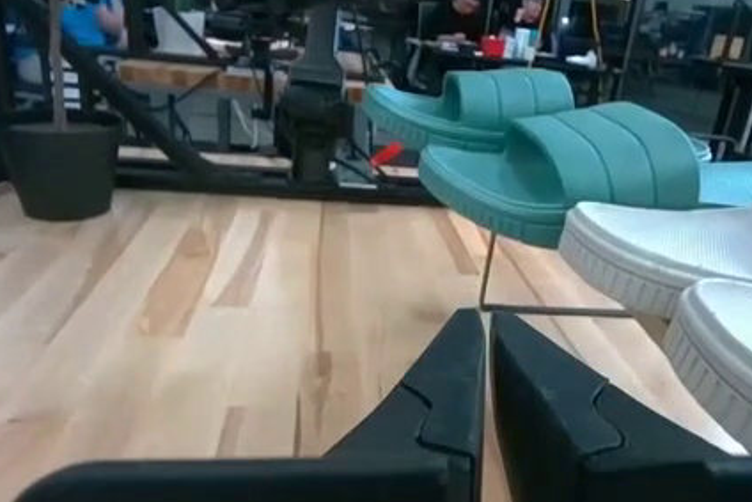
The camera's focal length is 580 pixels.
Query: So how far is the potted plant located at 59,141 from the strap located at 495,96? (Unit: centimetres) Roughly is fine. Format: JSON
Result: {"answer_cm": 45}
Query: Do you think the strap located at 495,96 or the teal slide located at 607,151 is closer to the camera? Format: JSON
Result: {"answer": "teal slide"}
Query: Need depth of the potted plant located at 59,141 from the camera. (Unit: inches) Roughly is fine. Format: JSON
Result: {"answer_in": 22}
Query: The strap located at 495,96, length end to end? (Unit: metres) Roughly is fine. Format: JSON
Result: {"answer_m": 0.09}
